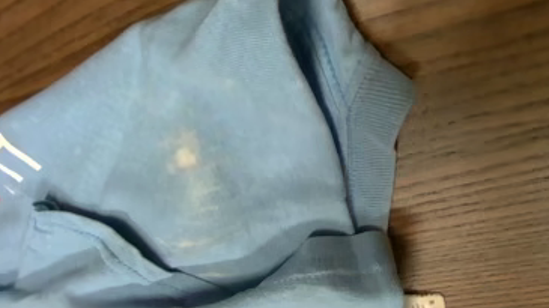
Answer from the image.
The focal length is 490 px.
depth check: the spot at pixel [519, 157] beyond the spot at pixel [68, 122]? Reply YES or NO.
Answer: NO
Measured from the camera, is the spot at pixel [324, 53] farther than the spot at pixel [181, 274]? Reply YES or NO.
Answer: NO
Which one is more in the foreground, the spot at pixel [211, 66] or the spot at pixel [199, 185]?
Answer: spot at pixel [211, 66]
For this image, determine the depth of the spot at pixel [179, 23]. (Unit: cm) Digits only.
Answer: 17.8
